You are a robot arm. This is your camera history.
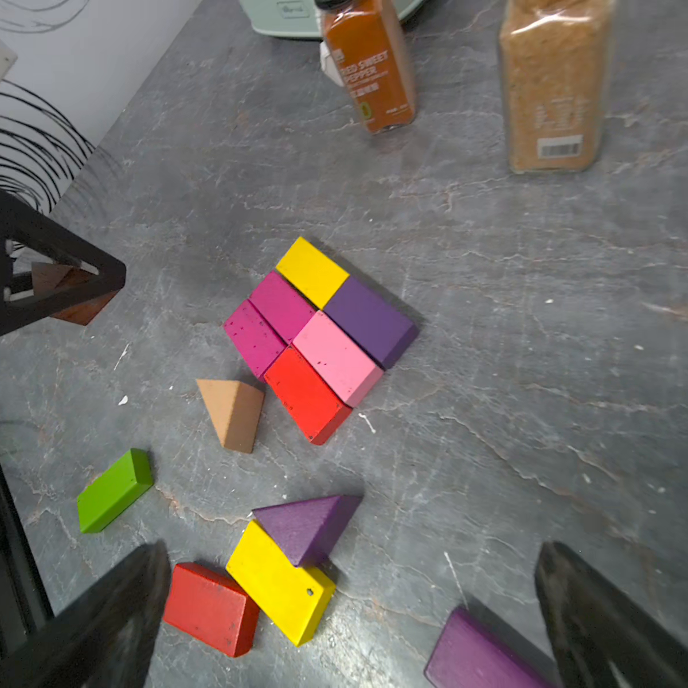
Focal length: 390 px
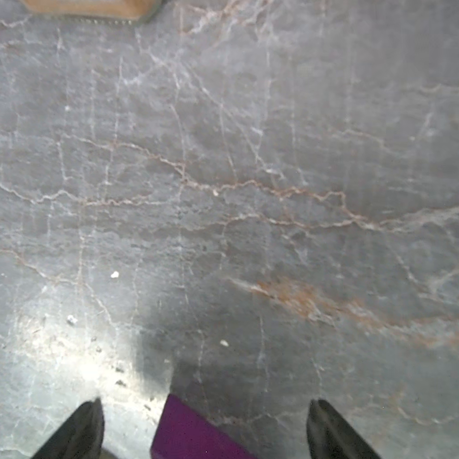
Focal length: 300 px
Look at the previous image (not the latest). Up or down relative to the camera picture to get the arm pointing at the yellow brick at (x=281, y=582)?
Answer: Down, toward the yellow brick at (x=281, y=582).
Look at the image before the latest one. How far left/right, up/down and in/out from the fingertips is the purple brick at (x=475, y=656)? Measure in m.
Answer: The fingertips need to go 0.052 m right, 0.097 m down and 0.029 m forward.
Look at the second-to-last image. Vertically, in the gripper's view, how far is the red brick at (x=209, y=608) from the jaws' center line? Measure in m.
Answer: Go 0.141 m down.
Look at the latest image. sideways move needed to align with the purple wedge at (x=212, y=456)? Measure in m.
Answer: 0.002 m right, roughly.
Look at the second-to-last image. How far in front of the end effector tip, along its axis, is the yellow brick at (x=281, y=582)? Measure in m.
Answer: Approx. 0.071 m.
